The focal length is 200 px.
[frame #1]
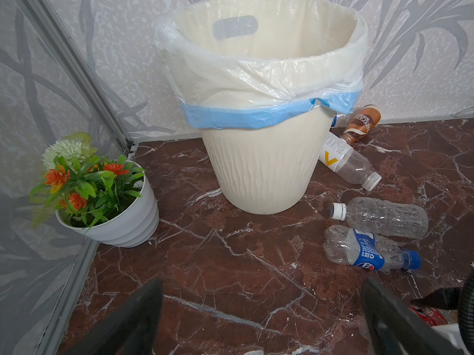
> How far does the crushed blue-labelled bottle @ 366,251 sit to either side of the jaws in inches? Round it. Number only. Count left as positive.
-7
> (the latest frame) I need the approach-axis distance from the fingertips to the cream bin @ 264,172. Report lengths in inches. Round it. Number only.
9
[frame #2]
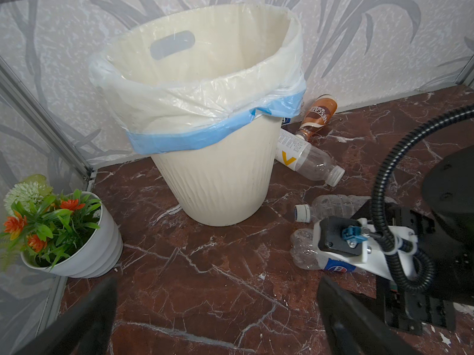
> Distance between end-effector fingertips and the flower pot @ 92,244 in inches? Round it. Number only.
12
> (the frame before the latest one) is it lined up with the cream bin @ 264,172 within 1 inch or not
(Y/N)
N.
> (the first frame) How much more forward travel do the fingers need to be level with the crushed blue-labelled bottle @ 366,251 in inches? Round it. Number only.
7
